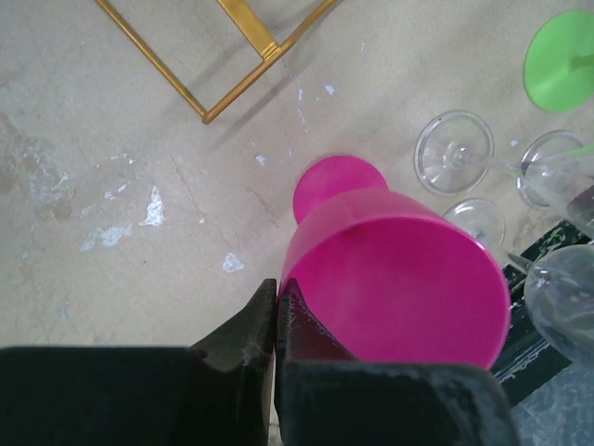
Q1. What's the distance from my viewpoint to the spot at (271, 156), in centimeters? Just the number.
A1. 26.9

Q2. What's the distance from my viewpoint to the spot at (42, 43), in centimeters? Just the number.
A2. 22.2

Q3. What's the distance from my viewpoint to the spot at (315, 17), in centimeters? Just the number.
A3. 23.7

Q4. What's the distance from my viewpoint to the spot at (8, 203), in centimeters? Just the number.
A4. 24.6

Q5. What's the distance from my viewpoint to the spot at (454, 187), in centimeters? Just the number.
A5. 30.3

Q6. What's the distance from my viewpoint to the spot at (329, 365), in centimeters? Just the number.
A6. 3.3

